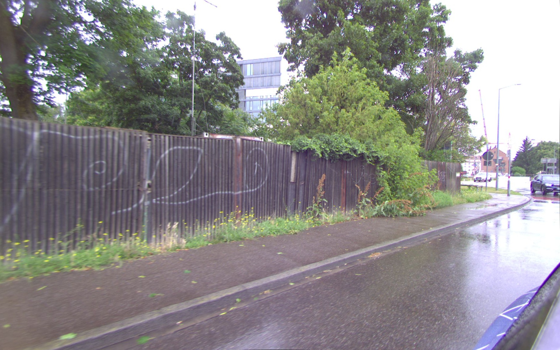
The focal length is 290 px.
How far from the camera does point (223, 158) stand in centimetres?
610

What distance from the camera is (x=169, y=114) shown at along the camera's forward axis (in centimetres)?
2130

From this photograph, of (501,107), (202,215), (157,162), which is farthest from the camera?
(501,107)

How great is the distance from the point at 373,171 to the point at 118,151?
26.9 ft

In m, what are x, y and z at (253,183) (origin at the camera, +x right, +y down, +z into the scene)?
(-0.52, 0.27, 6.67)

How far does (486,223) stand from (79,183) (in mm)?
10640

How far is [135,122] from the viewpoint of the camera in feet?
70.3

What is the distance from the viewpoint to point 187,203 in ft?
18.4

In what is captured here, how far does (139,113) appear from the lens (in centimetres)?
2562

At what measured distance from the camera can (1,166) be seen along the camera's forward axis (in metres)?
3.88

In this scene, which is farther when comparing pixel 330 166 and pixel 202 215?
pixel 330 166

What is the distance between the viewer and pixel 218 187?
6.07m

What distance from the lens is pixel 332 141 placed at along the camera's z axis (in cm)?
834

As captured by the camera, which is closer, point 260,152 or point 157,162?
point 157,162

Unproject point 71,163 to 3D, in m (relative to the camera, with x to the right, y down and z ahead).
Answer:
(-3.04, -0.12, 4.31)

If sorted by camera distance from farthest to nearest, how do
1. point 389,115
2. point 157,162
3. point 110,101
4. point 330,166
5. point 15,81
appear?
1. point 110,101
2. point 389,115
3. point 15,81
4. point 330,166
5. point 157,162

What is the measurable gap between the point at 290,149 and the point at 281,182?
846 millimetres

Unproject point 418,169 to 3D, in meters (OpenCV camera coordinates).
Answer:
(5.16, -0.07, 10.52)

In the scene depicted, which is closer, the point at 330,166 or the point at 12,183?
the point at 12,183

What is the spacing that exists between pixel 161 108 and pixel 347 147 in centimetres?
1698

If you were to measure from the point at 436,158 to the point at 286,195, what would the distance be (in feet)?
36.2

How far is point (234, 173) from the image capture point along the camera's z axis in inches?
249

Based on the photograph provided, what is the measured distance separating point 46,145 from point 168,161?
1.79 m
